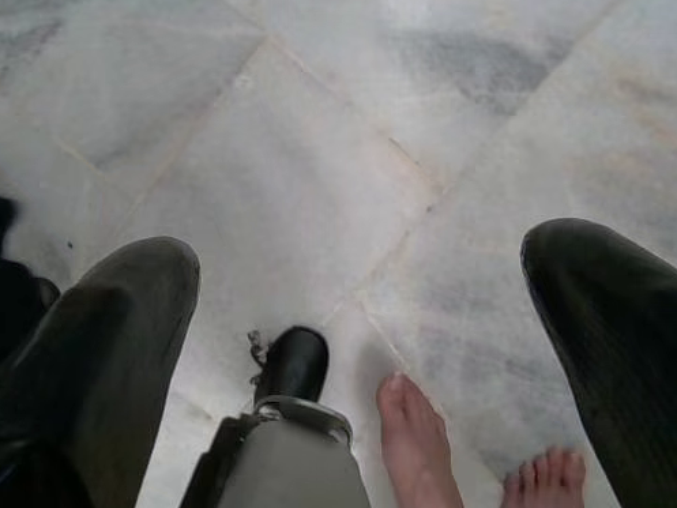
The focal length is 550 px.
<question>Can you tell how much farther the camera is from the spot at <452, 33> than from the spot at <657, 437>?</question>
<answer>558 mm</answer>
<question>Taking the spot at <574, 275> as the closer one, how much farther is the spot at <153, 232>?</question>
<answer>525 mm</answer>
<question>What is the distance between the camera and the spot at <511, 353>?</question>
<answer>643 mm</answer>
<question>Distance of the spot at <403, 64> from camera < 300 mm?</question>
<answer>no</answer>
<question>Depth estimate for the spot at <590, 416>, please.</question>
<answer>84 mm</answer>
